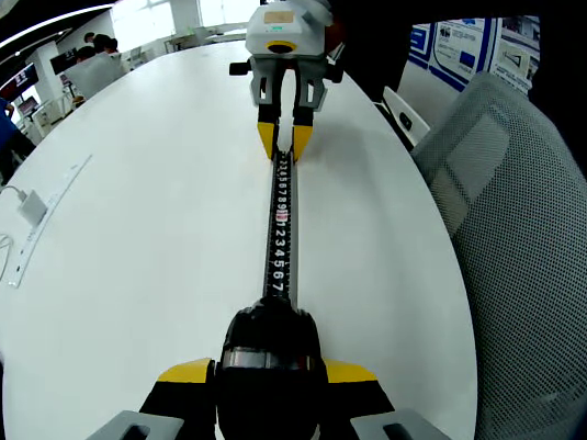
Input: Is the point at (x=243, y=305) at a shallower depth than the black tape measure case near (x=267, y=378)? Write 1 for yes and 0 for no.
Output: 0
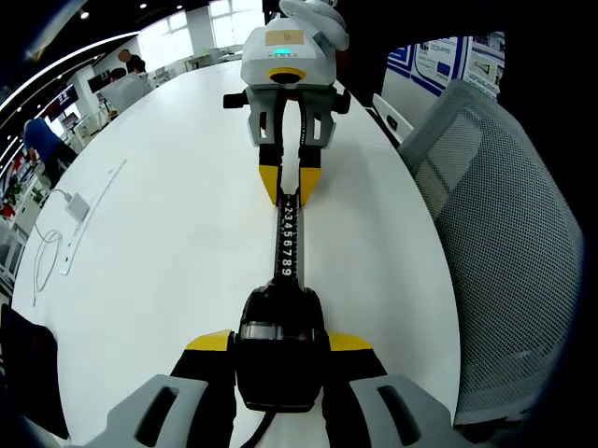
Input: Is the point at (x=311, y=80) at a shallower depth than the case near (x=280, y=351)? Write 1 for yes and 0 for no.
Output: 0
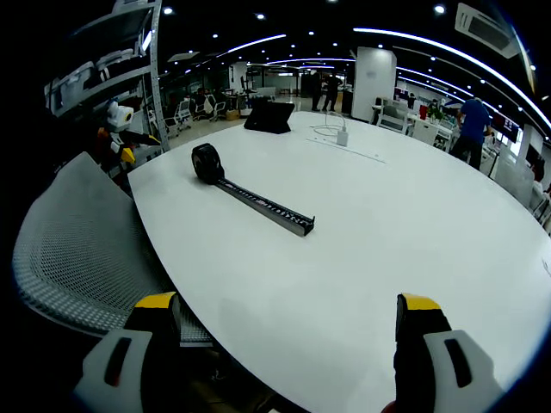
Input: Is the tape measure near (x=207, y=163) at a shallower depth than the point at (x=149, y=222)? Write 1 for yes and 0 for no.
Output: 0
